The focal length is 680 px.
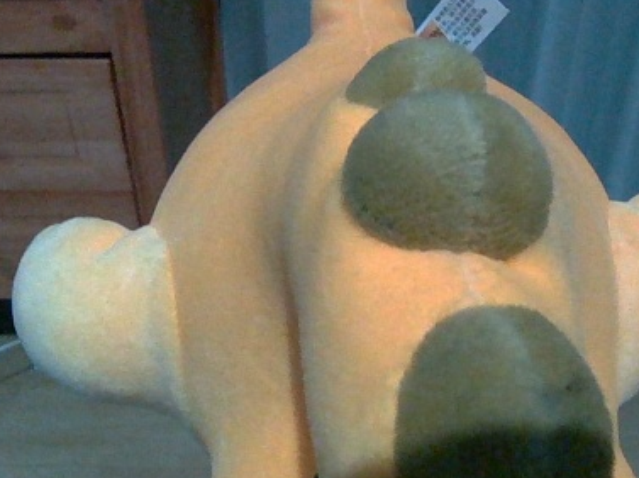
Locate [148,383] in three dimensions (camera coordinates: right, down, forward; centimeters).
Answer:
(-3.5, 3.0, 13.9)

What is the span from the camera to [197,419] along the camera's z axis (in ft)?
0.423

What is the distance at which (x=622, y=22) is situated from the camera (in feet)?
3.311

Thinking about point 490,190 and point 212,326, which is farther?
point 212,326

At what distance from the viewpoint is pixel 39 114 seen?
2.347ft

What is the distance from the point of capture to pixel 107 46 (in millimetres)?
674

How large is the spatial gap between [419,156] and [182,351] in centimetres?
8.4

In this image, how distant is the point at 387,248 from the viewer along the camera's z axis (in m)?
0.067

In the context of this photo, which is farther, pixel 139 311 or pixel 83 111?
pixel 83 111

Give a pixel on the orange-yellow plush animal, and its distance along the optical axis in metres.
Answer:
[319, 278], 0.071 metres

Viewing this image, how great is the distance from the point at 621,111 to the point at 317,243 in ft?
3.778

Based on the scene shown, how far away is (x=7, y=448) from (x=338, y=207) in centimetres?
82.3

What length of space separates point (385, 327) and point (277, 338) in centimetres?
4.9

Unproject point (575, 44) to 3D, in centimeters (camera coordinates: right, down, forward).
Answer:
(40.2, -30.5, 103.5)

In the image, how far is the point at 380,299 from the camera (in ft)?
0.215

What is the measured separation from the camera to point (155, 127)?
72.0 cm

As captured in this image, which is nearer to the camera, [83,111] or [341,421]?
[341,421]

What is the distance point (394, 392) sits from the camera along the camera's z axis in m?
0.062
